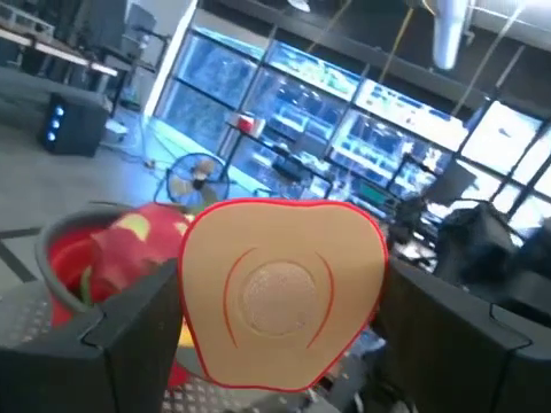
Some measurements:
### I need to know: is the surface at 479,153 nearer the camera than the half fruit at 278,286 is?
no

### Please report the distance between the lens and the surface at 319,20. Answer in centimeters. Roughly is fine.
Looks like 443 cm.

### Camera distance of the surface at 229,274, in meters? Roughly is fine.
I'd estimate 0.09 m.

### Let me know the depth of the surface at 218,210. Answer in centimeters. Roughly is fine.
9 cm.

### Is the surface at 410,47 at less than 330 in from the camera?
yes

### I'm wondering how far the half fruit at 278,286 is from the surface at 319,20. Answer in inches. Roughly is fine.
Best guess: 193 in.

